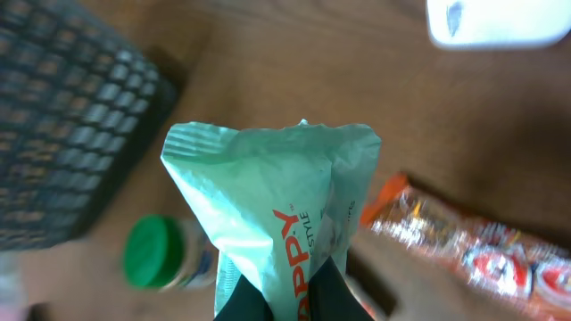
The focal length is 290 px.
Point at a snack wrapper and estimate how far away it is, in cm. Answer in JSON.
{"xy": [514, 267], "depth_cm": 16.5}
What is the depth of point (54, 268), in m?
0.514
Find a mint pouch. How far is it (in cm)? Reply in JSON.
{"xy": [272, 183], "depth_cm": 7.6}
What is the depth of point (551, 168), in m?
0.188
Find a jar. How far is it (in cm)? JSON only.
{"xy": [169, 255], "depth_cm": 24.9}
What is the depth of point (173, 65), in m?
0.503
